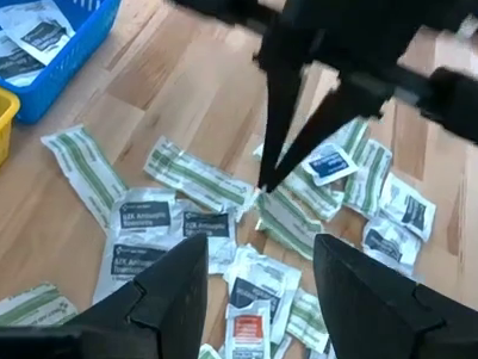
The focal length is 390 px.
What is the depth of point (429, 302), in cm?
6.6
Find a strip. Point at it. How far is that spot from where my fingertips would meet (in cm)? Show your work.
Where the fingertips would meet: pixel (263, 256), depth ≈ 11.0 cm
Strip: pixel (97, 184), depth ≈ 27.7 cm
Ahead = object depth - fingertip depth = 27.7 - 11.0 = 16.7 cm
Right of the fingertips ≈ -10.4 cm
Down from the fingertips ≈ -2.3 cm
Total distance = sqrt(ahead^2 + right^2 + down^2) = sqrt(16.7^2 + (-10.4)^2 + (-2.3)^2) = 19.8 cm
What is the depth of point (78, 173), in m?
0.275
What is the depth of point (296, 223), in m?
0.313
